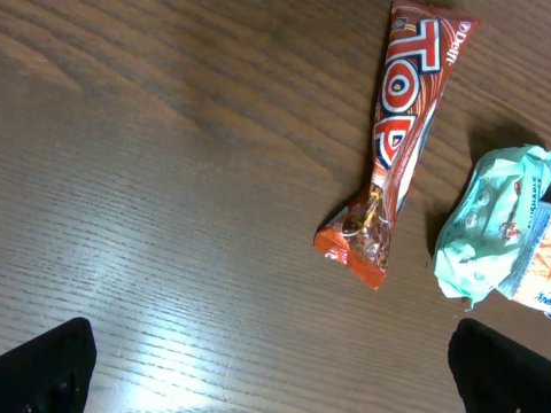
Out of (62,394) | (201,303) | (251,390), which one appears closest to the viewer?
(62,394)

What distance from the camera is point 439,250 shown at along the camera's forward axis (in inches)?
9.54

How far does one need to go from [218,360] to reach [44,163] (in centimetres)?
17.3

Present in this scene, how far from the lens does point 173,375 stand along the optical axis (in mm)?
260

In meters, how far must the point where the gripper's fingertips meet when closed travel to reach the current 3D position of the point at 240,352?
0.19

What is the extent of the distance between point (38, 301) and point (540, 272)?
336mm

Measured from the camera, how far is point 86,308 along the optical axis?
0.785ft

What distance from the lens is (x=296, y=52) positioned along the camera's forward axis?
23.2cm

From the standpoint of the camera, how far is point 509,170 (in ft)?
0.79

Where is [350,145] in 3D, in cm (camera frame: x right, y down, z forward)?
(5.0, -4.1, 25.0)

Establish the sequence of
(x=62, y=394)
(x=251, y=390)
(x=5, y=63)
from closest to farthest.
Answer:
(x=62, y=394)
(x=5, y=63)
(x=251, y=390)

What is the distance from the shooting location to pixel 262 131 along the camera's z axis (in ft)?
0.78

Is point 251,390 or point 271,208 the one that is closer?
point 271,208

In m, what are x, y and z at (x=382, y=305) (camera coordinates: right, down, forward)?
(0.081, 0.075, 0.280)

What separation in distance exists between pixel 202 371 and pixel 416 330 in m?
0.17

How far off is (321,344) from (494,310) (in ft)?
0.48

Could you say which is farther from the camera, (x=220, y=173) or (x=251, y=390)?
(x=251, y=390)

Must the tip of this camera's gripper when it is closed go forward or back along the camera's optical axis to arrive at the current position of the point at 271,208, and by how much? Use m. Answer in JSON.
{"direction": "forward", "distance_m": 0.154}

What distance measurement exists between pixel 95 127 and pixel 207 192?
0.249ft

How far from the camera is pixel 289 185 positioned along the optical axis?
0.815ft

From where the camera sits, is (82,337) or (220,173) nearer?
(82,337)

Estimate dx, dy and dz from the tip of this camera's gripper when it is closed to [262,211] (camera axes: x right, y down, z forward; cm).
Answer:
(-0.7, -3.1, 15.3)

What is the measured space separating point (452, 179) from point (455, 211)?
0.085ft

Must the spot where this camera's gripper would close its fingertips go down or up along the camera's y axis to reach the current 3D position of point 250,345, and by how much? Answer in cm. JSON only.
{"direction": "down", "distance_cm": 6.6}

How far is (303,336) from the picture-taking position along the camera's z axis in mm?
273

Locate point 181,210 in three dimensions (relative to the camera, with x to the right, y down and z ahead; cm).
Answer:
(-6.0, 0.3, 23.8)

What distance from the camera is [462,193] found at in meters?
0.27
